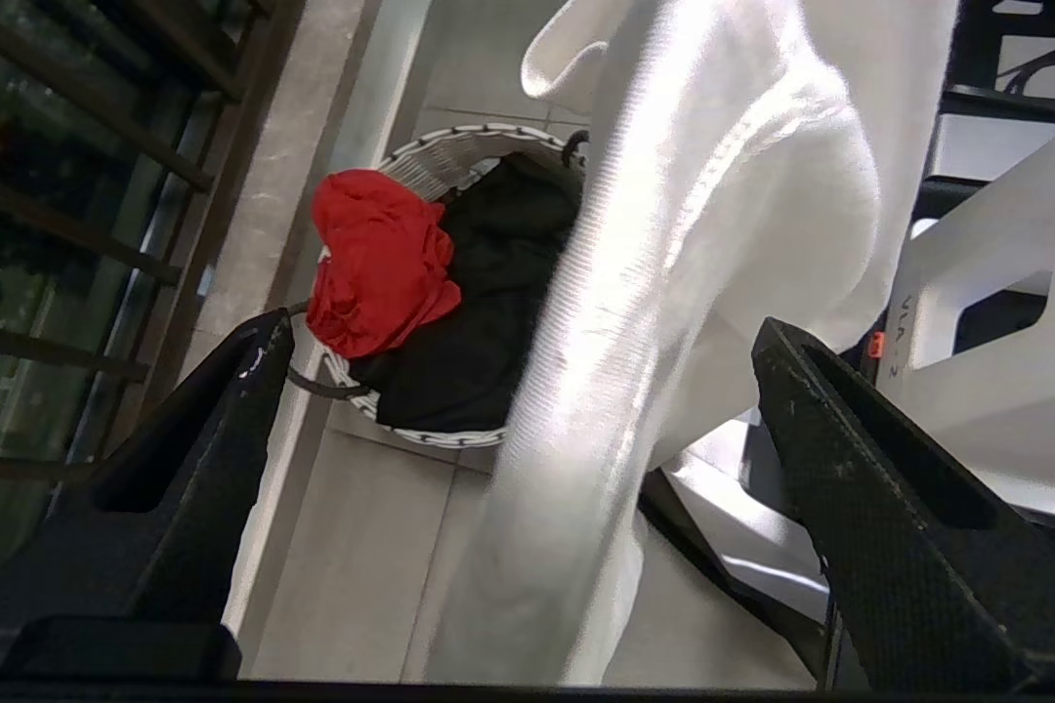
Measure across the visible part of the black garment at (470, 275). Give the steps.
Actual size ≈ 31.2 cm
Edges: (415, 428), (514, 155)
Apparent size = sqrt((514 - 415)^2 + (428 - 155)^2) = 290 px
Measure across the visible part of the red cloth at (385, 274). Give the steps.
Actual size ≈ 18.2 cm
Edges: (381, 351), (390, 179)
Apparent size = sqrt((390 - 381)^2 + (351 - 179)^2) = 172 px
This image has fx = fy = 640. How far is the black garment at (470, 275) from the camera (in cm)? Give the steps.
Depth = focal length * actual size / apparent size = 640 * 31.2 / 290 = 68.9 cm
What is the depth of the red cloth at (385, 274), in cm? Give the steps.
Depth = focal length * actual size / apparent size = 640 * 18.2 / 172 = 67.7 cm
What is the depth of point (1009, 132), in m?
0.447
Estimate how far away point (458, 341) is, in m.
0.663
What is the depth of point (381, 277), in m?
0.654
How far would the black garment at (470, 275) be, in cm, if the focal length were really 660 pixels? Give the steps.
Depth = focal length * actual size / apparent size = 660 * 31.2 / 290 = 71.0 cm
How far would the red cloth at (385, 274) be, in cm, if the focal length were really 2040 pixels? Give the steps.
Depth = focal length * actual size / apparent size = 2040 * 18.2 / 172 = 215.9 cm
